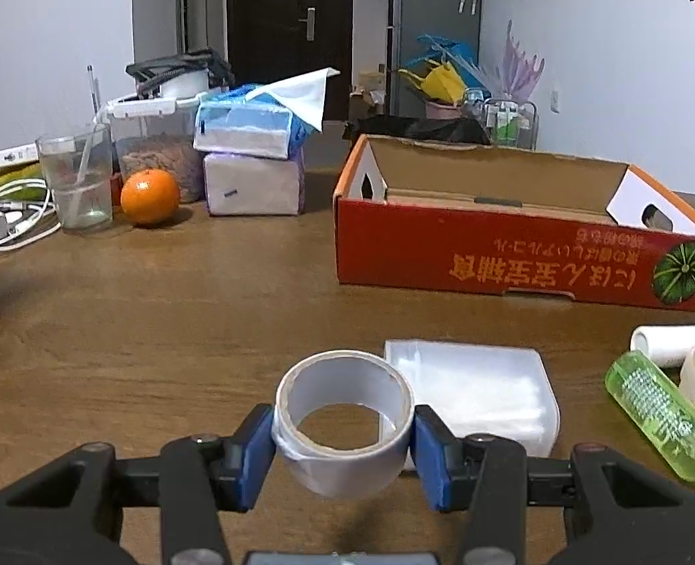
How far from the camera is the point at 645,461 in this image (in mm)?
226

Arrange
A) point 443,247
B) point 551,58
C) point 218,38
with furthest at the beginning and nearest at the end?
point 218,38 → point 551,58 → point 443,247

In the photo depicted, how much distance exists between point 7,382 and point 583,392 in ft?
1.22

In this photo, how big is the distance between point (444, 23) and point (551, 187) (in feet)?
8.75

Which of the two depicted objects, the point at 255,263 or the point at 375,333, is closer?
the point at 375,333

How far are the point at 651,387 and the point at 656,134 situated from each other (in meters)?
1.24

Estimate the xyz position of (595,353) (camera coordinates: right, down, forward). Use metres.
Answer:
(0.172, 0.048, 0.315)

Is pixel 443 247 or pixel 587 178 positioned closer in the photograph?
pixel 443 247

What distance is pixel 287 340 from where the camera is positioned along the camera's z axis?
325 mm

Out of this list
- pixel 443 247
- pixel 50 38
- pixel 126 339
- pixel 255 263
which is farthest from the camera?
pixel 50 38

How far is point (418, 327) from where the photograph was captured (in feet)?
1.12

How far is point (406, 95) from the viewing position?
9.550 feet

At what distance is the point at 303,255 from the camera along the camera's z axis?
43.9 cm

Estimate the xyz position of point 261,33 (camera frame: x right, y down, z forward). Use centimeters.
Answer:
(-80.0, -233.7, 423.2)

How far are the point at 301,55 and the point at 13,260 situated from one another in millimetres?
4465

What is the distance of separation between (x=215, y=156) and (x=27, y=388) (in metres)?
0.30

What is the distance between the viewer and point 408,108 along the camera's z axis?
9.658ft

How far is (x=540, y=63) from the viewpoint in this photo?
193.1 cm

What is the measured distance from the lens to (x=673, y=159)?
109.2cm

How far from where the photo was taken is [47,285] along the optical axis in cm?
38.5

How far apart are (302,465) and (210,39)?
14.902ft

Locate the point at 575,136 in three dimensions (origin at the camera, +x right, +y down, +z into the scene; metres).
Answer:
(0.844, -0.547, 1.668)

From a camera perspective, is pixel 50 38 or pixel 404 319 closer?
pixel 404 319
